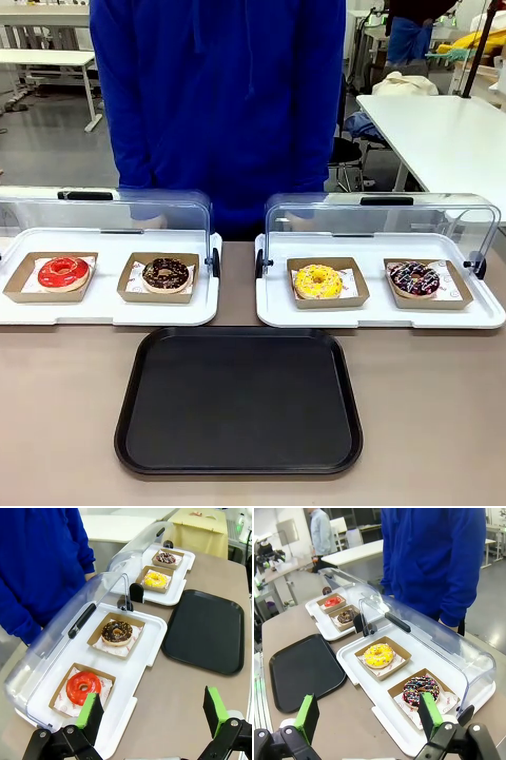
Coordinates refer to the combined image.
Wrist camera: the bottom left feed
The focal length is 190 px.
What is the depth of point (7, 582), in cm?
46.6
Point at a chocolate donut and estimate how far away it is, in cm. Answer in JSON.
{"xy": [116, 633], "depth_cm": 57.0}
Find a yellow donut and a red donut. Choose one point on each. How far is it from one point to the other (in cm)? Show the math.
Yellow donut: at (154, 580), depth ≈ 73.6 cm
Red donut: at (83, 686), depth ≈ 45.8 cm
Gap in the image plane ≈ 40.8 cm
Depth gap = 73.6 - 45.8 = 27.8 cm
Distance = sqrt(gap in the image plane^2 + depth gap^2) = sqrt(40.8^2 + 27.8^2) = 49.4 cm
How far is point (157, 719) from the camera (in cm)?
43.7
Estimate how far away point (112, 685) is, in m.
0.47
